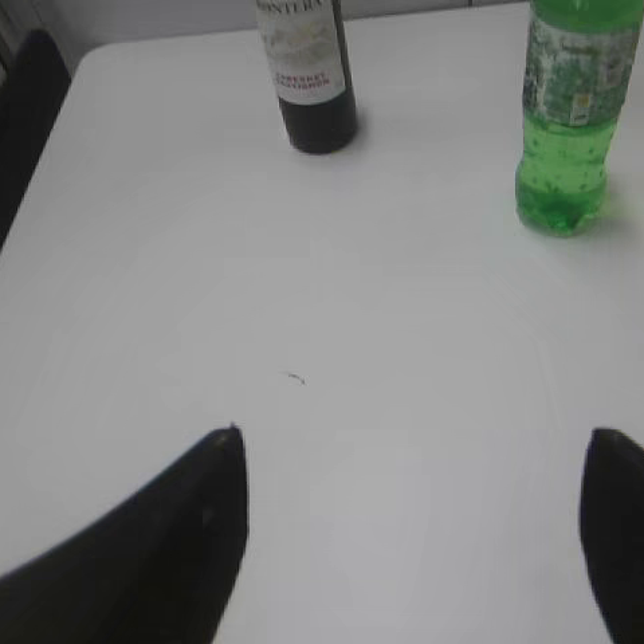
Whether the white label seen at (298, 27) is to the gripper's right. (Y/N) N
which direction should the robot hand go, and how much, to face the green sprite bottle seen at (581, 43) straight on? 3.7 inches right, then 3.1 inches up
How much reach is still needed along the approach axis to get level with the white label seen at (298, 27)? 15.6 inches
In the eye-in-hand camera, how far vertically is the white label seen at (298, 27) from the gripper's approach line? 3.6 inches up
